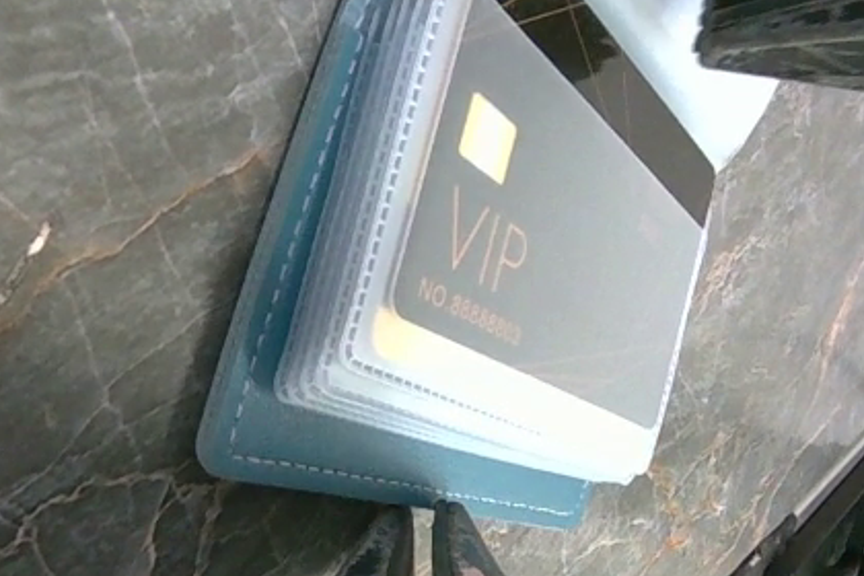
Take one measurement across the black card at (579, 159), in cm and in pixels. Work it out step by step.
Real span ≈ 5.2 cm
Edge pixels: (520, 370), (612, 44)
Span in the image = sqrt((612 - 520)^2 + (370 - 44)^2) = 339 px
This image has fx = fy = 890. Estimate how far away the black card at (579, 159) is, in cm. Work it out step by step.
Distance from the camera = focal length * real span / span in the image = 890 * 5.2 / 339 = 13.7 cm
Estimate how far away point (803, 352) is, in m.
0.29
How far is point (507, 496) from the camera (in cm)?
17.0
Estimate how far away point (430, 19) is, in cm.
10.6
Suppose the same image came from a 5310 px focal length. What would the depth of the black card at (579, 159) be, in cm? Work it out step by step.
Distance from the camera = focal length * real span / span in the image = 5310 * 5.2 / 339 = 81.5 cm
